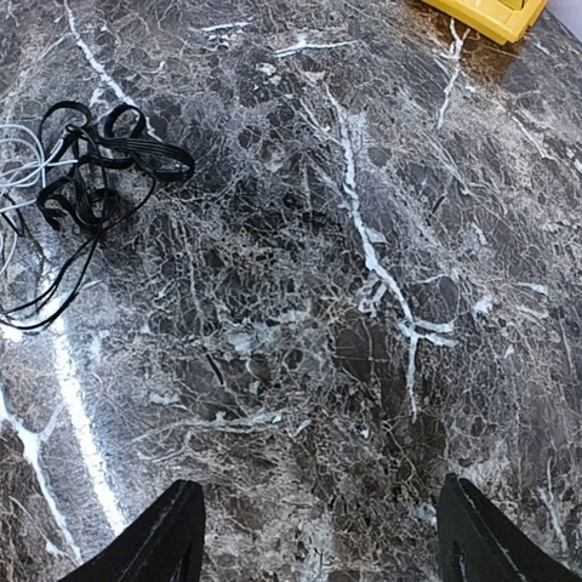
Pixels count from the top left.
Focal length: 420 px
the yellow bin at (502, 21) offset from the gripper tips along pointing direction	29.4 centimeters
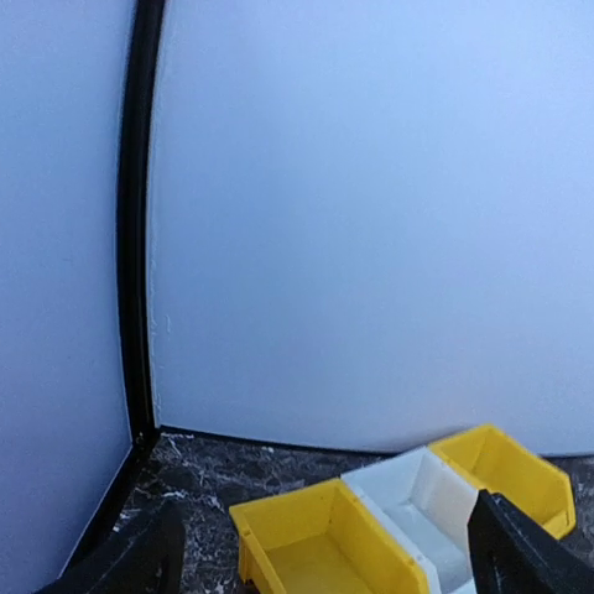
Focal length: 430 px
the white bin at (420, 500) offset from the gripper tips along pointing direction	26.1 centimeters
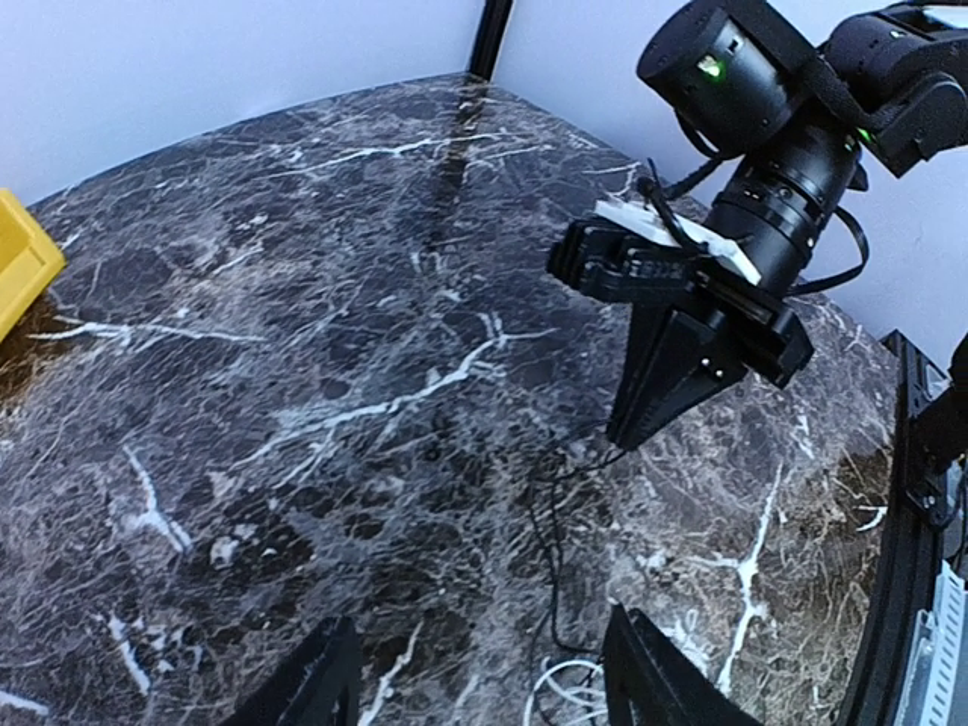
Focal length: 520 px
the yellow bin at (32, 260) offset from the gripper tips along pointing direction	18.5 centimeters
